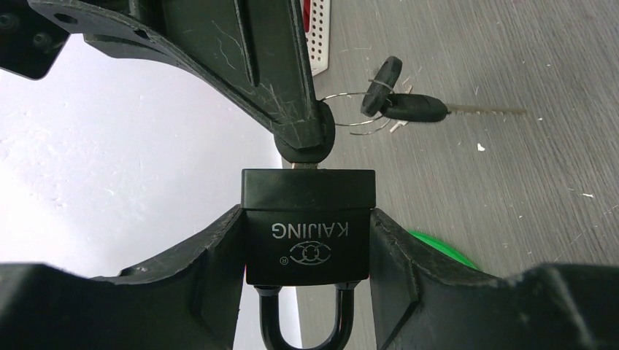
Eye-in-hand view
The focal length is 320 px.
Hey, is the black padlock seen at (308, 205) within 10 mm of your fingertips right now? Nope.
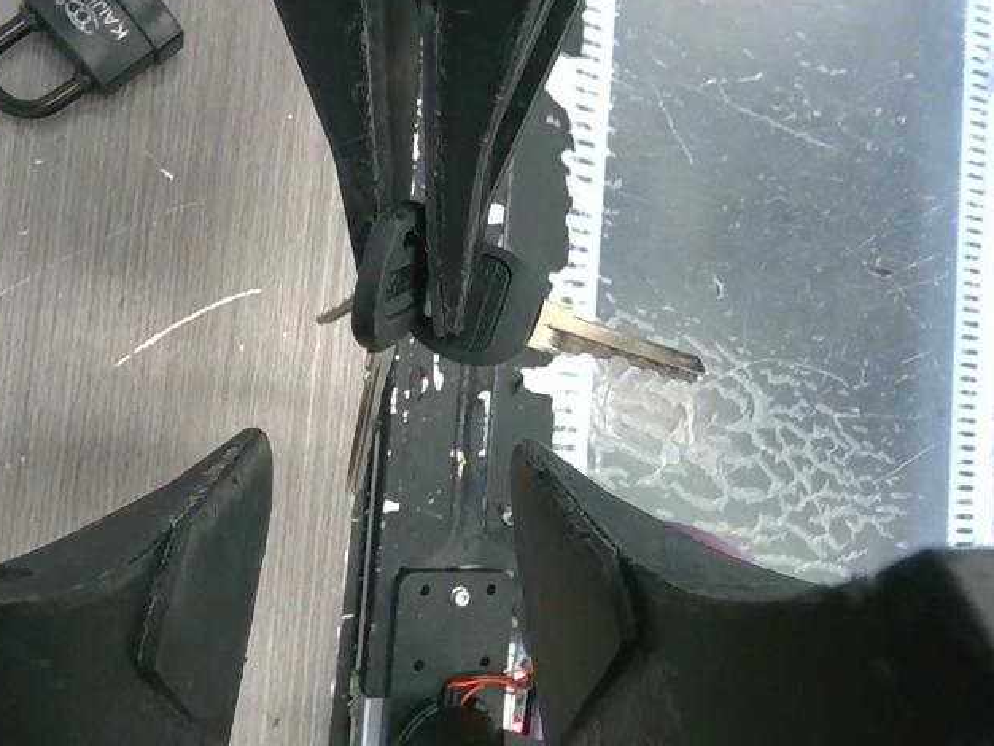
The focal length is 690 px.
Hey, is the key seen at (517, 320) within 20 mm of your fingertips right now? Nope.
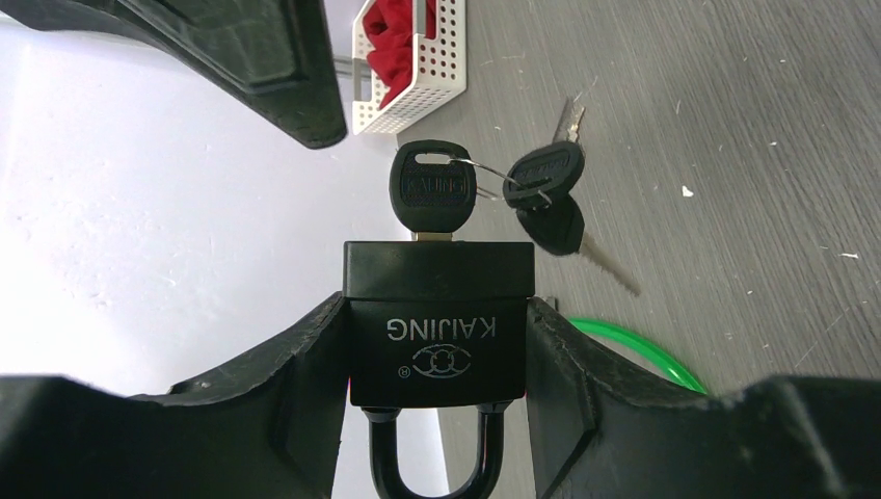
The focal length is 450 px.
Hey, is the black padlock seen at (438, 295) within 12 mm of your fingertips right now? Nope.
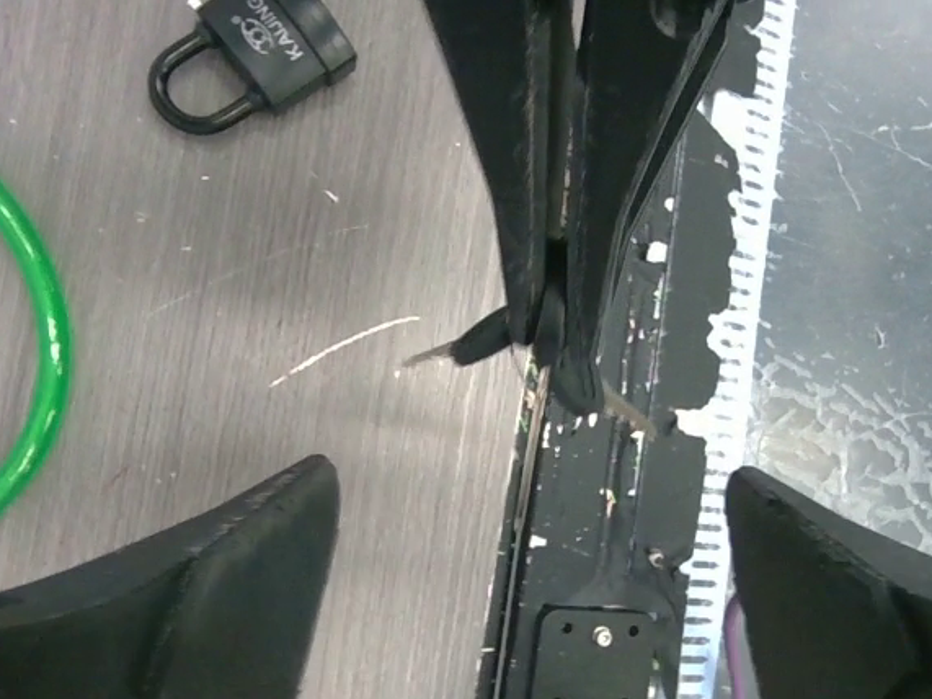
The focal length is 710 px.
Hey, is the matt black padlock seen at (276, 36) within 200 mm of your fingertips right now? Nope.
